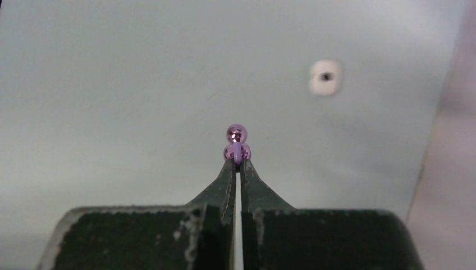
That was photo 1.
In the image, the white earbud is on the right.
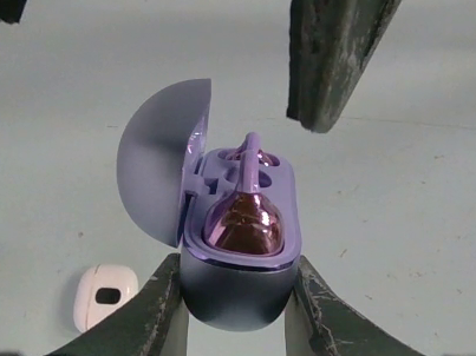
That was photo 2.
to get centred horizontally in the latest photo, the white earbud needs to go right.
